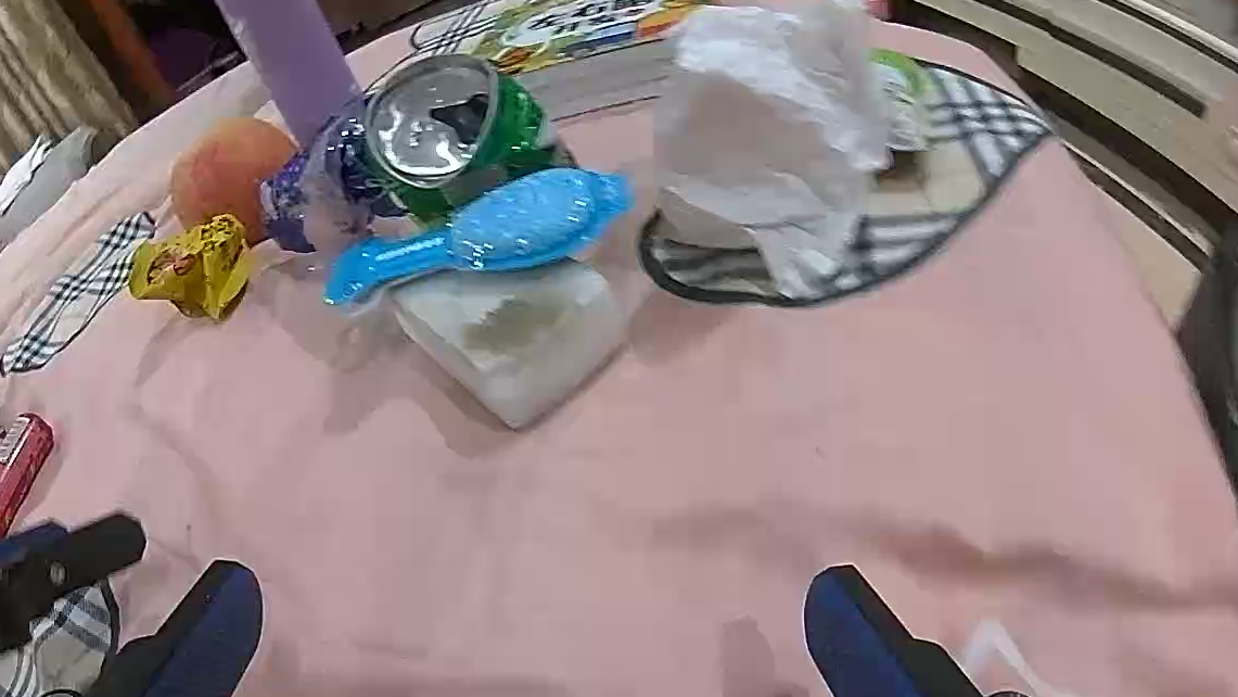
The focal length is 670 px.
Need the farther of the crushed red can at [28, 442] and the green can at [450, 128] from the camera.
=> I think the crushed red can.
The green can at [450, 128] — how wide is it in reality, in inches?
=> That'd be about 2.4 inches.
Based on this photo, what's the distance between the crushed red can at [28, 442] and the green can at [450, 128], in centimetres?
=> Roughly 30.4 centimetres in a straight line.
